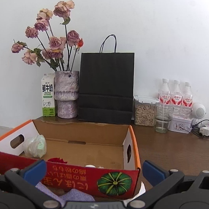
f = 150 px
camera to the brown desk at (183, 155) distance pls
Measure in inches. Answer in JSON.
Answer:
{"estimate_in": 15.6}
Give me the range from the camera to the spot at pixel (139, 80). Measure in inches. Answer in JSON.
Answer:
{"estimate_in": 29.2}
In terms of distance from the camera, does the spot at pixel (163, 12) exceed the lilac cloth at (73, 196)? Answer in JSON.
Answer:
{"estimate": true}
Depth comparison between the spot at pixel (64, 56) and the spot at pixel (186, 169): which is farther? Answer in JSON.
Answer:
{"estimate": "spot at pixel (64, 56)"}
How far does the spot at pixel (90, 74) lie from the point of view of this shot in inches? Answer in JSON.
Answer:
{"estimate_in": 26.8}
Roughly how far is the spot at pixel (90, 74) from the lilac cloth at (73, 196) in the actual scene in inches? Answer in JSON.
Answer:
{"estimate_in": 21.7}
The spot at pixel (37, 7) vs the spot at pixel (140, 146), which is nearer the lens? Answer in JSON.
Answer:
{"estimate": "spot at pixel (140, 146)"}
